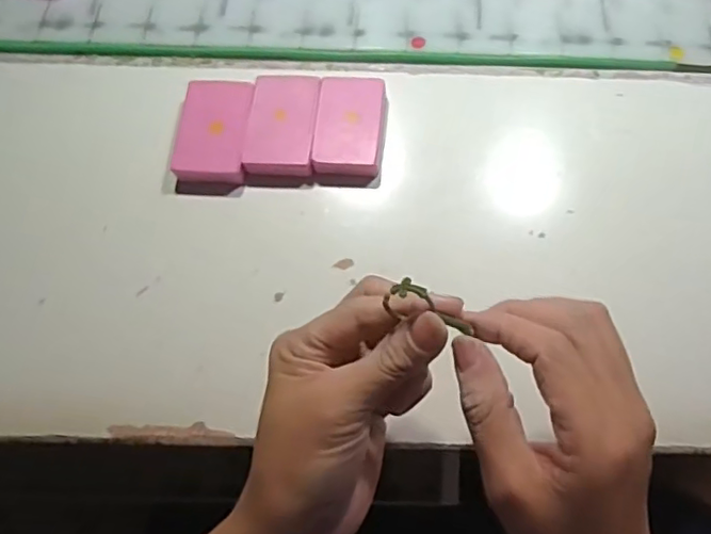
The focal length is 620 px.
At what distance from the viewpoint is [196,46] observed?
1.510 feet

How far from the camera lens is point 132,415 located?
0.392 metres

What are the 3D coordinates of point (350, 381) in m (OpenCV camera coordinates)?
(-0.001, 0.047, 0.269)

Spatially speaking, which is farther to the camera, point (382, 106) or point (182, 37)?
point (182, 37)

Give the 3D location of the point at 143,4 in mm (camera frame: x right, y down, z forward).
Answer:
(-156, -197, 471)

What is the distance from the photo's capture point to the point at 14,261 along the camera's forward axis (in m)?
0.423

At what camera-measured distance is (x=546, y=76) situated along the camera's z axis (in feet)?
1.407

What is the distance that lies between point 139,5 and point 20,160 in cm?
13.8

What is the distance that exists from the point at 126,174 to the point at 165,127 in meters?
0.041

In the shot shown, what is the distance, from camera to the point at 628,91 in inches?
16.46

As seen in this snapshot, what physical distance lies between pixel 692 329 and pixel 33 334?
40.2 cm

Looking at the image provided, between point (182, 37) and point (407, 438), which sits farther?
point (182, 37)

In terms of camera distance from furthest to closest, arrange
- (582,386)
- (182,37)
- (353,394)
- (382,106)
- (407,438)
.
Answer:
(182,37), (382,106), (407,438), (353,394), (582,386)

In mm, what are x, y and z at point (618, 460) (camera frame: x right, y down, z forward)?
(98, 72, 228)

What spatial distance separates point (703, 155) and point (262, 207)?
0.306 metres

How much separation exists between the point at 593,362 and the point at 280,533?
145 mm

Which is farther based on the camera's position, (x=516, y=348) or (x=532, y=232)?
(x=532, y=232)

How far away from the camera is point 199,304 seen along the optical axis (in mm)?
408

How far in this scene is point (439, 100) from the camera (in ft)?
1.401

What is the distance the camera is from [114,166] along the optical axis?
44.1cm

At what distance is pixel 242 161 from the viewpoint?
414mm

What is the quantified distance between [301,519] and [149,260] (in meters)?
0.213

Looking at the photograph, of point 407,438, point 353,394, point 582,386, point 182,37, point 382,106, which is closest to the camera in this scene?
point 582,386
